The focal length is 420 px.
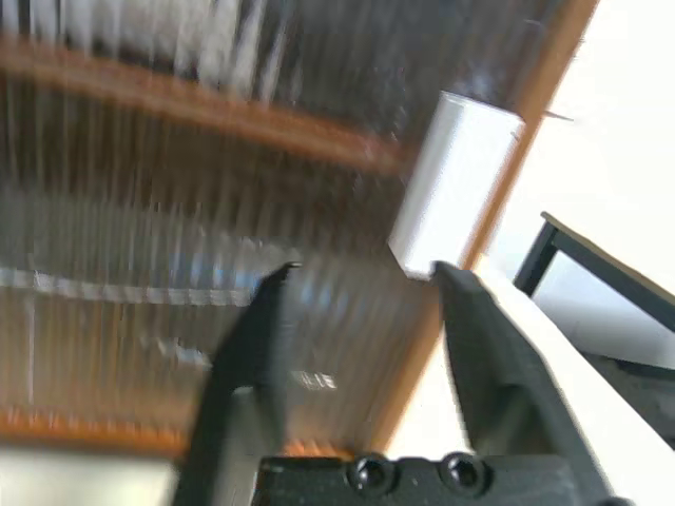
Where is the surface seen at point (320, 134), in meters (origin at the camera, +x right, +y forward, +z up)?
(-0.004, 0.140, 0.040)

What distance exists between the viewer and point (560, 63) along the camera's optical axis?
0.135 m

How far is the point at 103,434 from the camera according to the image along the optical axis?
0.193m

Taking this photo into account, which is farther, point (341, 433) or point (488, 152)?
point (341, 433)

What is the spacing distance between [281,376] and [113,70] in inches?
4.12

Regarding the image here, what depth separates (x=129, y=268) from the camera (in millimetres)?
155

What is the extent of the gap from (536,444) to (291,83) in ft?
0.379

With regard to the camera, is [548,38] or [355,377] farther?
[355,377]

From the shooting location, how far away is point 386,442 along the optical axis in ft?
0.699

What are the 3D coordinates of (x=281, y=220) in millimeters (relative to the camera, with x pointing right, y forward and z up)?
(-19, 154, 12)

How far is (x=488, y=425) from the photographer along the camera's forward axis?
7.8 centimetres

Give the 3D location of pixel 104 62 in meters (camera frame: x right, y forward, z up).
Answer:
(-0.066, 0.120, 0.056)

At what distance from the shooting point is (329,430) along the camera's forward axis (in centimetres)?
21.0

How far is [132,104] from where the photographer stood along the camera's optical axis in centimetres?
12.7

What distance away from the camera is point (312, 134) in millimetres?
140

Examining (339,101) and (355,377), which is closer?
(339,101)

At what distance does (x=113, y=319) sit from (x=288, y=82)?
0.376 ft

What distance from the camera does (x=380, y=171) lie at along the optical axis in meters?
0.149

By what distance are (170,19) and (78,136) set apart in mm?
47

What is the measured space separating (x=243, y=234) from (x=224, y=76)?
5.5 cm

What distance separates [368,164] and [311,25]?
0.157 ft
